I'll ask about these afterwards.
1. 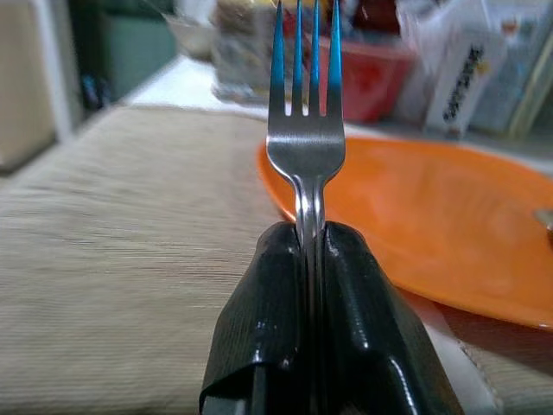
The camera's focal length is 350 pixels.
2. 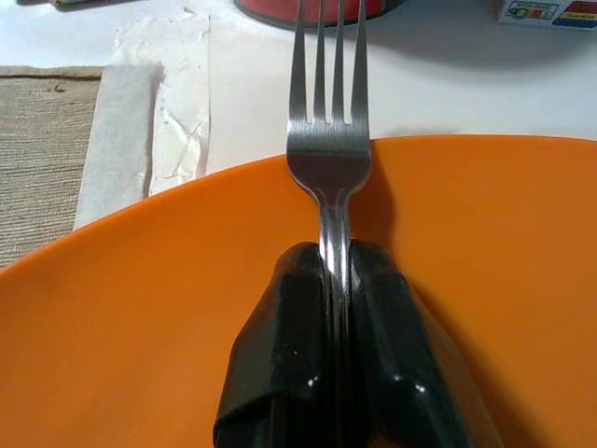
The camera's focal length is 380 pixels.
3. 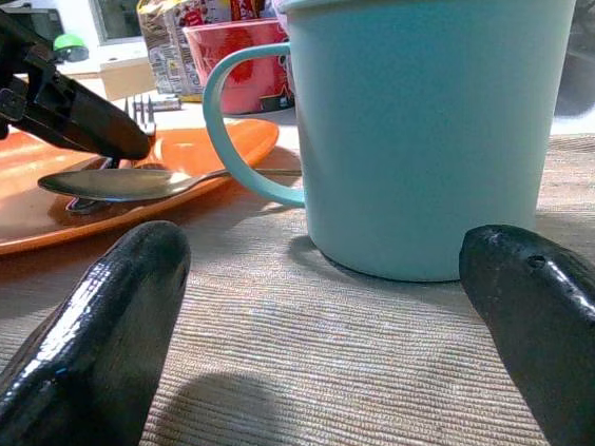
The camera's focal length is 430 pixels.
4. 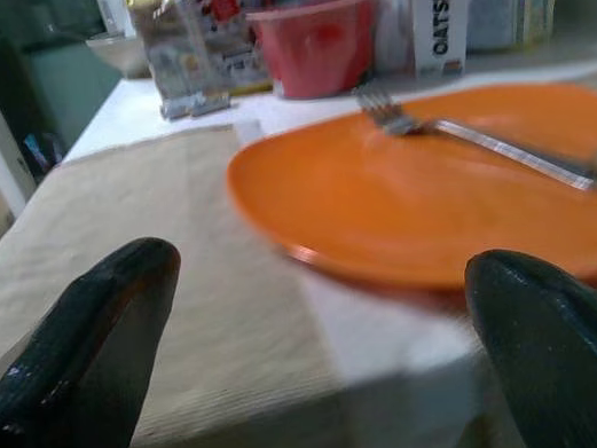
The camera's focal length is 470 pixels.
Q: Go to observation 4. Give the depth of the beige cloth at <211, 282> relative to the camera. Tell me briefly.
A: The depth of the beige cloth at <211, 282> is 21.2 centimeters.
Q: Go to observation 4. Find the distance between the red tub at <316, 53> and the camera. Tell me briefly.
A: The red tub at <316, 53> sits 42.8 centimeters from the camera.
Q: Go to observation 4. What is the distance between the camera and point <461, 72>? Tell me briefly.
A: In camera coordinates, point <461, 72> has a depth of 44.3 centimeters.
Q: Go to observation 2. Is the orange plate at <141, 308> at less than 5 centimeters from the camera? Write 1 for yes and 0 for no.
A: 0
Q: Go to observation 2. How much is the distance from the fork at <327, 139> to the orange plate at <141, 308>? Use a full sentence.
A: distance from the fork at <327, 139> to the orange plate at <141, 308> is roughly 7.2 centimeters
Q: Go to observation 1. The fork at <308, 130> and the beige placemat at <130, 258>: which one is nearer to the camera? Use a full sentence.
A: Weighing the fork at <308, 130> against the beige placemat at <130, 258> for camera distance, the nearer is the fork.
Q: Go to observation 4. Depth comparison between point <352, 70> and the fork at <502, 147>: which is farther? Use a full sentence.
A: Between point <352, 70> and the fork at <502, 147>, the more distant from the lens is point <352, 70>.
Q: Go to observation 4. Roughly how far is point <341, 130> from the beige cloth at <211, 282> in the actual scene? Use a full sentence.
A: Taking depth into account, point <341, 130> and the beige cloth at <211, 282> are 16.3 centimeters apart.
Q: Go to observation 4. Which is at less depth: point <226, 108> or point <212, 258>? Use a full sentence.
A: From the camera's viewpoint, the closer of point <226, 108> and point <212, 258> is point <212, 258>.
